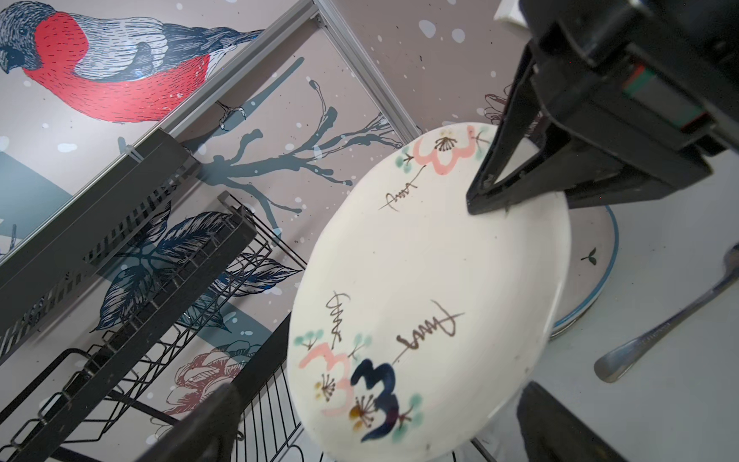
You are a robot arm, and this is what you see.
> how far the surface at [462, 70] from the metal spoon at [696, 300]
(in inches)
Around 17.8 in.
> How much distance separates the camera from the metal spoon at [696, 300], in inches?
That's 8.3 in.
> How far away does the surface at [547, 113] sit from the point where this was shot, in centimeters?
I'd say 8.4 cm.
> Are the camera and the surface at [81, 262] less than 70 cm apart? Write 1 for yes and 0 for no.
1
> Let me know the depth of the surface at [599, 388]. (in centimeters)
Somewhere near 21.6 cm.
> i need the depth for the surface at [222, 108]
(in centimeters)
Somewhere near 58.9 cm.
